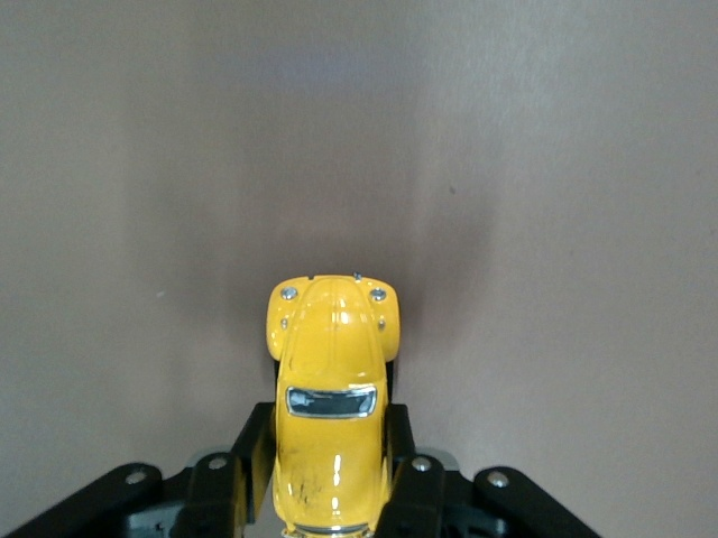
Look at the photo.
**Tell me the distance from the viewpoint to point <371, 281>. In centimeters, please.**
About 15.1 cm

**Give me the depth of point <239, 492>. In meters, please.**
About 0.107 m

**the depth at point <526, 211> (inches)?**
About 6.1 in

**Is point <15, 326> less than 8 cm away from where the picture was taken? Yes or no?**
No

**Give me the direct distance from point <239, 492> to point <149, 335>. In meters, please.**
About 0.092 m

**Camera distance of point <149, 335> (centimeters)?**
About 17.5 cm

